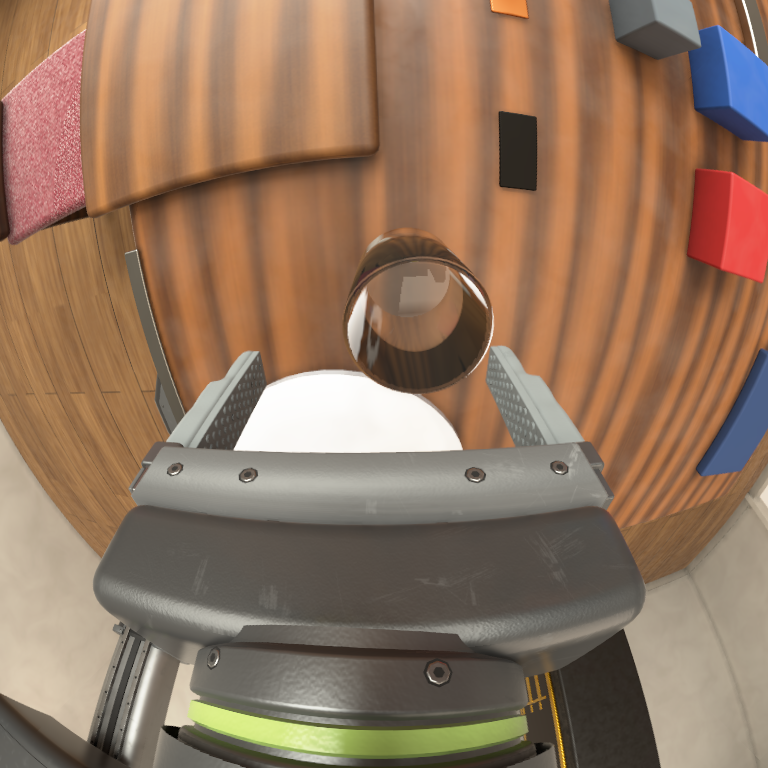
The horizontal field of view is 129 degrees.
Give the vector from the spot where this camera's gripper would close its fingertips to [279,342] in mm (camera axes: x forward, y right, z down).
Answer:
(113, -83, -26)

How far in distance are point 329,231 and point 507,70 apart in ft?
0.610

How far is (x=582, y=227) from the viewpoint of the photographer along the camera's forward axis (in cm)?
22.1

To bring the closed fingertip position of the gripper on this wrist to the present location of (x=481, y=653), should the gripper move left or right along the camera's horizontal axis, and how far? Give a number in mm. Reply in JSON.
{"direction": "right", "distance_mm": 20}

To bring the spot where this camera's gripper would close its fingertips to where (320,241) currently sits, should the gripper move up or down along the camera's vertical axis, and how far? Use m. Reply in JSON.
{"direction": "up", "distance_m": 0.096}

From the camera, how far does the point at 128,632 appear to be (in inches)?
16.08

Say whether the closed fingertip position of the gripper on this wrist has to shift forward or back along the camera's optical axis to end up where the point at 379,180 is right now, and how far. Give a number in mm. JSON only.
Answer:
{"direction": "forward", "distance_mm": 48}

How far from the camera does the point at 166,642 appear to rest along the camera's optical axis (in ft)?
0.151

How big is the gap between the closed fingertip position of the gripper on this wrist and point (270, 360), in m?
0.155

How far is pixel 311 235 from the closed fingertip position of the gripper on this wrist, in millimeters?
131

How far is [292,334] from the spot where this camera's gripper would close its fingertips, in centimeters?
13.5

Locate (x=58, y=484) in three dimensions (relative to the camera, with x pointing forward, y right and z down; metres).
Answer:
(1.648, -2.440, 0.753)

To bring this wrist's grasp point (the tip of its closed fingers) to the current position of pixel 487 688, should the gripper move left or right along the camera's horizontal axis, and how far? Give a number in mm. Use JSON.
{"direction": "right", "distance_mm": 19}

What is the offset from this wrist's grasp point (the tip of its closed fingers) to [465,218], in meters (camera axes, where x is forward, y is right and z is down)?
(0.061, 0.064, -0.112)

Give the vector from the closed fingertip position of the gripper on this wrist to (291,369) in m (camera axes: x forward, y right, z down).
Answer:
(0.127, -0.076, -0.004)

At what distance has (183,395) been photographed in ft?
1.004

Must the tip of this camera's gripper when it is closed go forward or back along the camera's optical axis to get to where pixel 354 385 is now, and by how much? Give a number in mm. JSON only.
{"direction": "forward", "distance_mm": 121}

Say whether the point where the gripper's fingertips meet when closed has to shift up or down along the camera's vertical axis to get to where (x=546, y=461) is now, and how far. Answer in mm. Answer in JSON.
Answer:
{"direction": "down", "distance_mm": 27}

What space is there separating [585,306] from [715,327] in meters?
0.204

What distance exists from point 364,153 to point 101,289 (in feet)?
4.402
